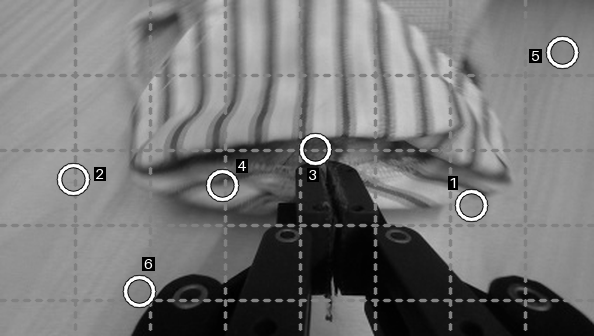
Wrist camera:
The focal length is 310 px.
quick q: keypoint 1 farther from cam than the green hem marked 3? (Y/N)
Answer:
Y
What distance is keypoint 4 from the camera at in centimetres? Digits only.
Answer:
12.0
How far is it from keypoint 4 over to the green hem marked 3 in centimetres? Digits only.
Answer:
4.1
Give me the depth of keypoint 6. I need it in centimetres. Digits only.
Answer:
11.1
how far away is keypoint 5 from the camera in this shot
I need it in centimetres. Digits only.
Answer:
17.6
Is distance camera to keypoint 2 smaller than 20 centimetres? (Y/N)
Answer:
Y
